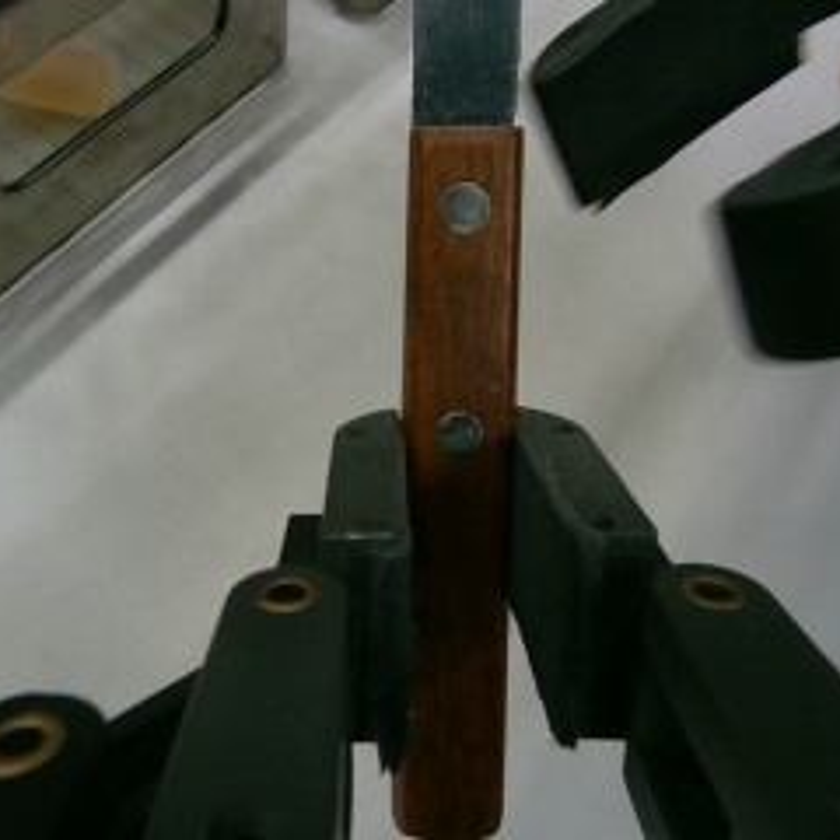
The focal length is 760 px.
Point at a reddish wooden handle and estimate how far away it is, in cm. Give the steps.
Position in the image: (456, 285)
Edges: (405, 417), (517, 421)
Apparent size = sqrt((517 - 405)**2 + (421 - 417)**2) = 112 px
Physical size ~ 1.3 cm
Depth = focal length * physical size / apparent size = 760 * 1.3 / 112 = 8.8 cm
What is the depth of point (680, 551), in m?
0.207
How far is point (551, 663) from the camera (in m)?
0.078
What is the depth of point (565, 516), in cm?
7.5
